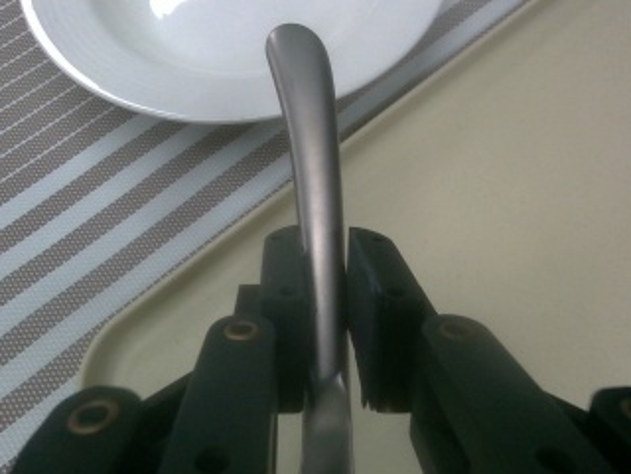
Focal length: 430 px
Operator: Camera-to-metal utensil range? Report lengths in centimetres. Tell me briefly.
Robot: About 9.4cm.
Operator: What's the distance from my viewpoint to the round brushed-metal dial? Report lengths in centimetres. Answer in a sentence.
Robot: I don't see the round brushed-metal dial anywhere in the frame.
